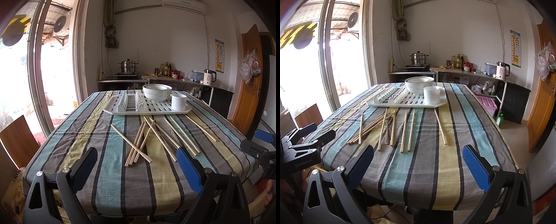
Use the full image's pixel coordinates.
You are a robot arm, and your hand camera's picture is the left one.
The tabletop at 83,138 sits 282 millimeters from the camera.
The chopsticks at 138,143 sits 268 millimeters from the camera.
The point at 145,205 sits 130 millimeters from the camera.
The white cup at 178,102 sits 415 millimeters from the camera.
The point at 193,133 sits 302 millimeters from the camera.
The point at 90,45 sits 1059 millimeters from the camera.
